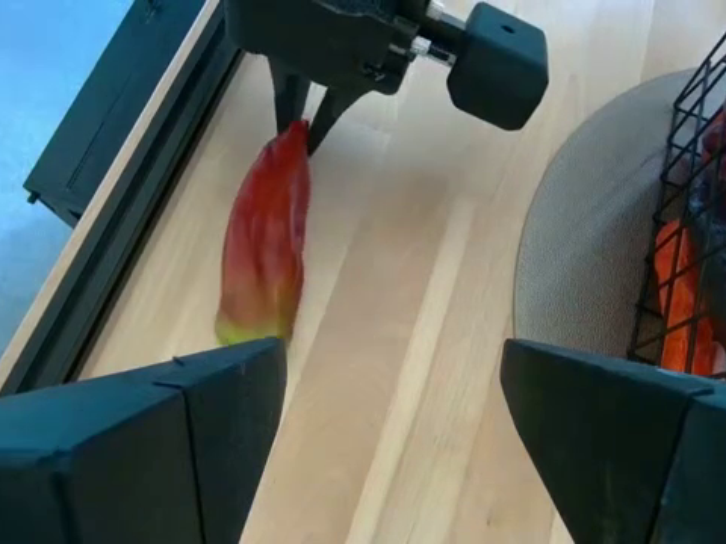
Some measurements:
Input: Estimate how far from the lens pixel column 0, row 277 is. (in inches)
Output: Roughly 40.4 in from the viewpoint.
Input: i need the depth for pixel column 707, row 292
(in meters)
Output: It's about 0.216 m away.
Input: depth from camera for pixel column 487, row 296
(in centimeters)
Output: Around 27.1 cm.
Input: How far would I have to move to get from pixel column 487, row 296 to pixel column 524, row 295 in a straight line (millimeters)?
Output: About 21 mm.
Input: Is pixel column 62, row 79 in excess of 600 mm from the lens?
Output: Yes.
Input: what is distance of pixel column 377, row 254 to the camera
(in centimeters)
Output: 27.1 cm, roughly.
